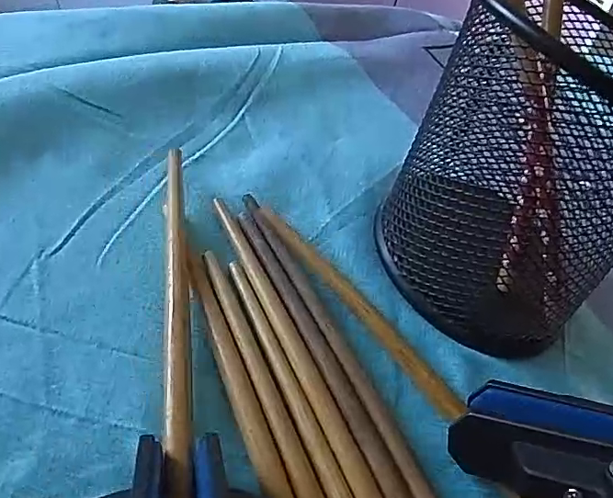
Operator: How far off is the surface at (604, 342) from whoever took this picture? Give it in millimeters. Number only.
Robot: 196
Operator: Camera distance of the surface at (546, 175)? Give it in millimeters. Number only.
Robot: 134
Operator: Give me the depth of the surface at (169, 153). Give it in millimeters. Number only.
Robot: 189
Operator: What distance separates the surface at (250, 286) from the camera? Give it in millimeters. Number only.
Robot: 161
